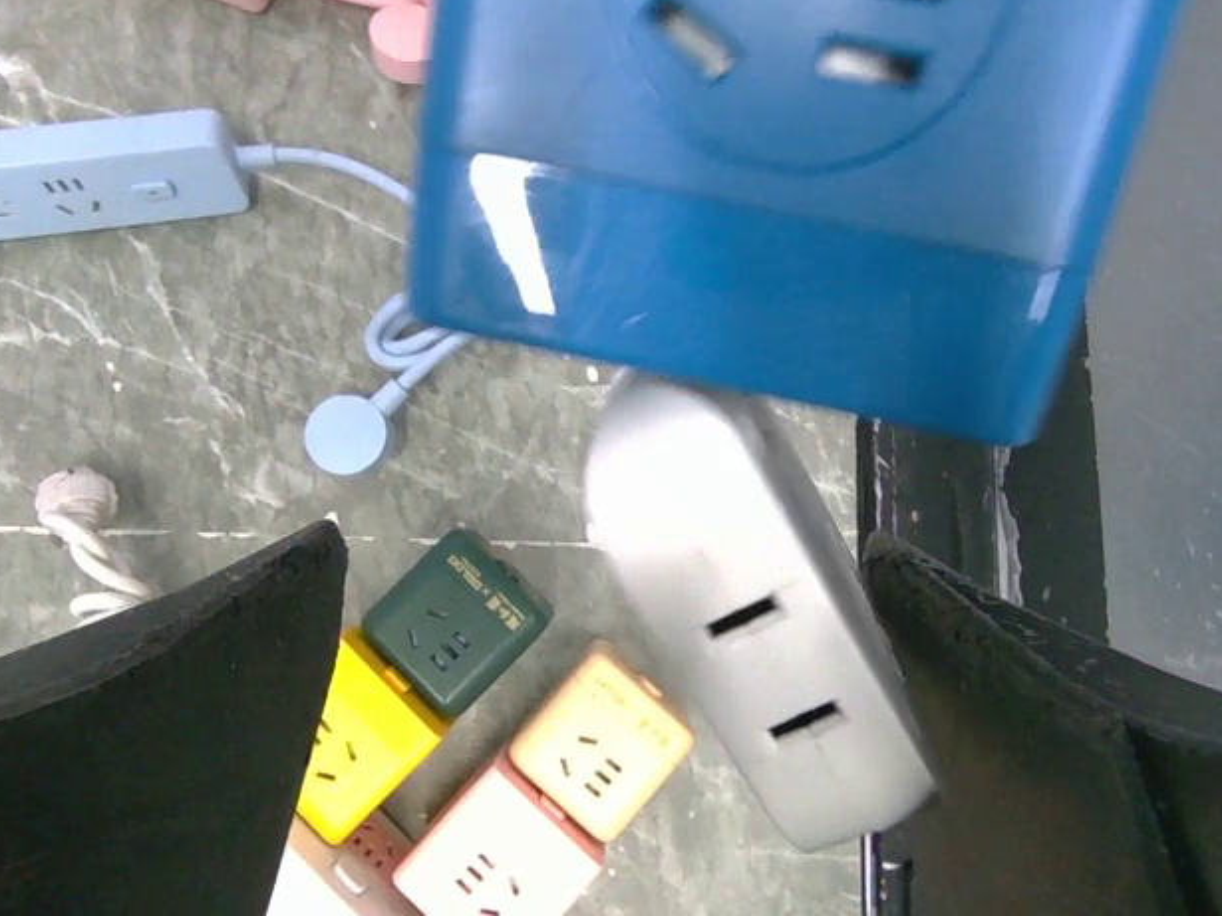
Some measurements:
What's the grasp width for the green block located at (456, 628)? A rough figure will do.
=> Looks like 6 cm.
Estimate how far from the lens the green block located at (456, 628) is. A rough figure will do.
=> Around 35 cm.
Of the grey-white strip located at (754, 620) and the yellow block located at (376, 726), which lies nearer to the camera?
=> The grey-white strip, I think.
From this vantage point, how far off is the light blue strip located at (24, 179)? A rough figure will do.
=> The light blue strip located at (24, 179) sits about 38 cm away.
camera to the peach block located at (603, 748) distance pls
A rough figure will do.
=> About 34 cm.
